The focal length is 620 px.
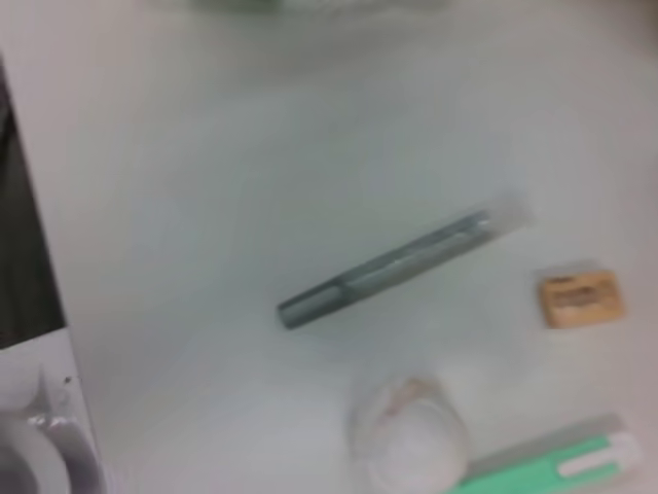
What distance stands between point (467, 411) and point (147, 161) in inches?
7.92

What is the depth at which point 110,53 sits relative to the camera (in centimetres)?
34.9

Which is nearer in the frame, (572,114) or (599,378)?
(599,378)

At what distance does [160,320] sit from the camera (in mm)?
298

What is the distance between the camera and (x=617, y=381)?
0.277m

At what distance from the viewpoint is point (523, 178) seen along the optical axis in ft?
1.018

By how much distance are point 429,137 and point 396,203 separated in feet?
0.133

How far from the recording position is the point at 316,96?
33.3cm

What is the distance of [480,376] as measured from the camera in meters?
0.280

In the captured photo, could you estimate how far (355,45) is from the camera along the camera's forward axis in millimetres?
342

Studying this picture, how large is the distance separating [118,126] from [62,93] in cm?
4.0

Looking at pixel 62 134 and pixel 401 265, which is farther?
pixel 62 134

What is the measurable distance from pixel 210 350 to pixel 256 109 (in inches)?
5.09

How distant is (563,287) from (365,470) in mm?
120

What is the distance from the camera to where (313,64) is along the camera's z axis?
339 millimetres

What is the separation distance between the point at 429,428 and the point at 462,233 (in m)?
0.094

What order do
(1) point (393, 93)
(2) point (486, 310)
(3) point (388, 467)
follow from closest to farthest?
(3) point (388, 467), (2) point (486, 310), (1) point (393, 93)

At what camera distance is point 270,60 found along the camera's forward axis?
1.121 feet

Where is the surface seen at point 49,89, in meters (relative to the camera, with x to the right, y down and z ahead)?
(-0.156, -0.087, 0.344)

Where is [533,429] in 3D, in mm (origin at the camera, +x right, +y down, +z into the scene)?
(86, 79, 272)

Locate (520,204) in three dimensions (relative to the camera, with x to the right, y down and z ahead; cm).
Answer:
(9.0, -2.2, 30.6)

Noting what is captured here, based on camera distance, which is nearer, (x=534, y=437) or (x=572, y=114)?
(x=534, y=437)

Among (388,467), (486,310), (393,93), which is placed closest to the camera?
(388,467)
